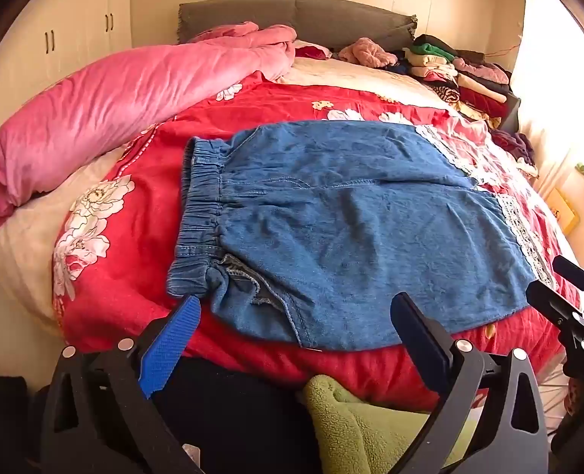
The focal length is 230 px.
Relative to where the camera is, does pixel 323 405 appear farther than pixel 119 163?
No

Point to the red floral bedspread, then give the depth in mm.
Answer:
(116, 285), 152 mm

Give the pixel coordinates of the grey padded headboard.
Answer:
(294,17)

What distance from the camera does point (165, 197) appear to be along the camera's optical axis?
9.23 inches

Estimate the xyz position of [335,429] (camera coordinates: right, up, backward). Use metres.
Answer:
(0.026, -0.118, -0.105)

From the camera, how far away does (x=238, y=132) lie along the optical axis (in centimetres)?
32.1

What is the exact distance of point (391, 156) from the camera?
0.33 metres

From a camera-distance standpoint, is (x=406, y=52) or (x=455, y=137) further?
(x=406, y=52)

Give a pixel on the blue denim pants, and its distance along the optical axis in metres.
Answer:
(333, 232), 0.219 metres

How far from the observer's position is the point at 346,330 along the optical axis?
0.16 m

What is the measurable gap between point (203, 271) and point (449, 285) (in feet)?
0.74

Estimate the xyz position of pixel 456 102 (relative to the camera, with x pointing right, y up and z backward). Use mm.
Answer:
(1225, 995, -1196)

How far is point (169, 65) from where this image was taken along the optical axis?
357 mm

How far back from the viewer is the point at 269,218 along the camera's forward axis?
8.54 inches

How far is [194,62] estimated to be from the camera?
407 millimetres

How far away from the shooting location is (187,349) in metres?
0.15

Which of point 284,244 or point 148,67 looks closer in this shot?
point 284,244

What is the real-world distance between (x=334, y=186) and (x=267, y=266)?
0.14 m

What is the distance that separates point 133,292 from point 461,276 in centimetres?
31.1

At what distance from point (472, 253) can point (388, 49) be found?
83.08 inches
